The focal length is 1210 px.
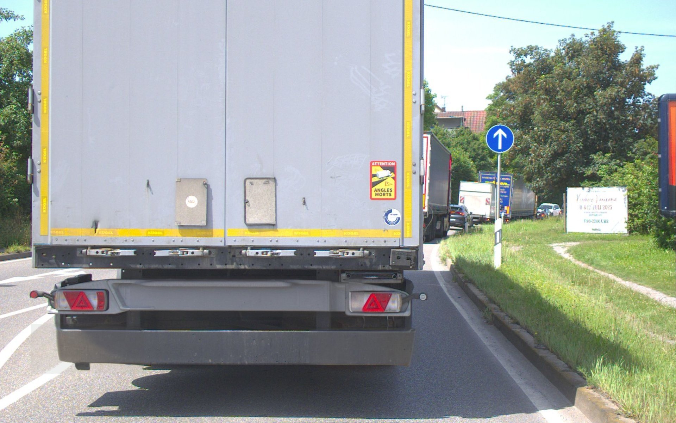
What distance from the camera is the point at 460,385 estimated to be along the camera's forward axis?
9.49m

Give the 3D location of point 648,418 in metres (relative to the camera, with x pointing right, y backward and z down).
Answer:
(1.87, -7.23, 1.25)

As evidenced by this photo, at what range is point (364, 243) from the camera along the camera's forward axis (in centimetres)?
775

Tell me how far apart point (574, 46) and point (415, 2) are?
46.5 m

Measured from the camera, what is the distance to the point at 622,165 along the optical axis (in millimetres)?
49910

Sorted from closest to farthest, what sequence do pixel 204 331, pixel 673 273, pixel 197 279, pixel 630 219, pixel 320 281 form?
pixel 204 331 < pixel 197 279 < pixel 320 281 < pixel 673 273 < pixel 630 219

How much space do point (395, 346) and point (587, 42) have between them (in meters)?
47.3

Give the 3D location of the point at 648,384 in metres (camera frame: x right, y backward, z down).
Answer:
(2.10, -8.09, 1.18)

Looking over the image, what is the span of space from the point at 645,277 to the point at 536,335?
1561cm

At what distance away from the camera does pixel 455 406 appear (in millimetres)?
8560

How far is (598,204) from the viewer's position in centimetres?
4716

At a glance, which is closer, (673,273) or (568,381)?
(568,381)

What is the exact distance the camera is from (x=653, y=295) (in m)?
21.0

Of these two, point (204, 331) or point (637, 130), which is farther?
point (637, 130)

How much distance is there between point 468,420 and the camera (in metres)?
8.01

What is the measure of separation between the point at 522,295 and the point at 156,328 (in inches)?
340

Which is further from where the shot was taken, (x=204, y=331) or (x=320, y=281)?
(x=320, y=281)

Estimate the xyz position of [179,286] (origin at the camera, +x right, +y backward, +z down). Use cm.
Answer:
(-122, -938, 61)

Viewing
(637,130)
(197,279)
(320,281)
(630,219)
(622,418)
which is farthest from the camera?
(637,130)

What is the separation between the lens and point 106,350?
785 cm

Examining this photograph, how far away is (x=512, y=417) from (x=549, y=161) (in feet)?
145

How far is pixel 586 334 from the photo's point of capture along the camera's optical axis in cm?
1132

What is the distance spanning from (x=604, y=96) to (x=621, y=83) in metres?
0.89
